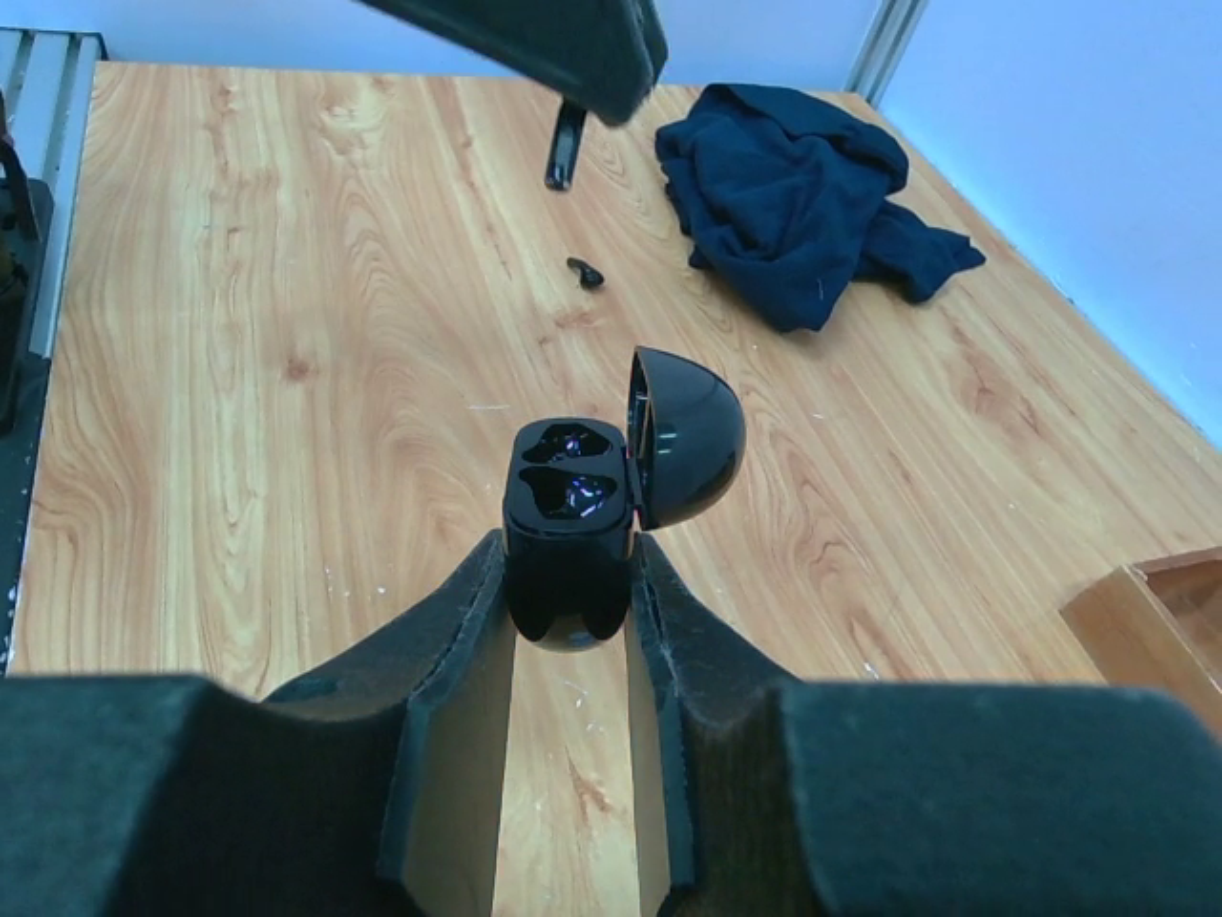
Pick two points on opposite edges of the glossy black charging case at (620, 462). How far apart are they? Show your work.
Physical size ≈ 4.9 cm
Edge pixels: (510, 605), (696, 366)
Size in the image = √((696 − 510)² + (605 − 366)²) = 303 px
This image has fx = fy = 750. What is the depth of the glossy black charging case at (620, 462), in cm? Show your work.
Distance from the camera = focal length × physical size ÷ size in the image = 750 × 4.9 ÷ 303 = 12.1 cm
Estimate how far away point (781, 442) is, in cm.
43.7
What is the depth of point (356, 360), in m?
0.412
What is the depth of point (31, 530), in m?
0.314
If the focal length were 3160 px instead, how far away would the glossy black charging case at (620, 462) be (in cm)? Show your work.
Distance from the camera = focal length × physical size ÷ size in the image = 3160 × 4.9 ÷ 303 = 51.1 cm
